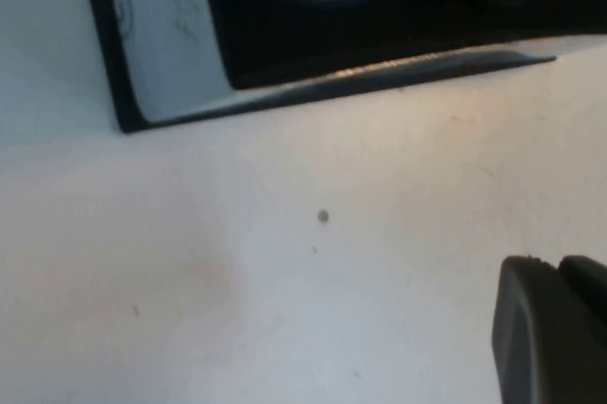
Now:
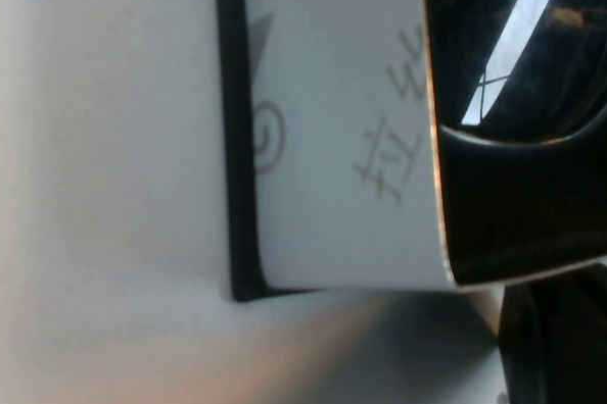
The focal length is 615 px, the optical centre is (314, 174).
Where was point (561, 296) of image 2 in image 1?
on the gripper
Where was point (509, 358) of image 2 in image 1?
on the gripper
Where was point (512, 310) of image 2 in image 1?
on the gripper
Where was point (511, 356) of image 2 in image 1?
on the gripper
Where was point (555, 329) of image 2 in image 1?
on the gripper
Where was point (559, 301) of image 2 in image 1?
on the gripper
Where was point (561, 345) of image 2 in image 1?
on the gripper
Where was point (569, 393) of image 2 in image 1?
on the gripper
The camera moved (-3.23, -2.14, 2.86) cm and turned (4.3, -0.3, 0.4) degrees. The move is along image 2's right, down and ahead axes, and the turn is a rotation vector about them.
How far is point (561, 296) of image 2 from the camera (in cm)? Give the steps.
Match in image 1: it moves with the camera, so can't triangulate
Depth ≈ 9.5 cm
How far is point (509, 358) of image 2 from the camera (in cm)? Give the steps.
Match in image 1: it moves with the camera, so can't triangulate
Depth ≈ 10.6 cm
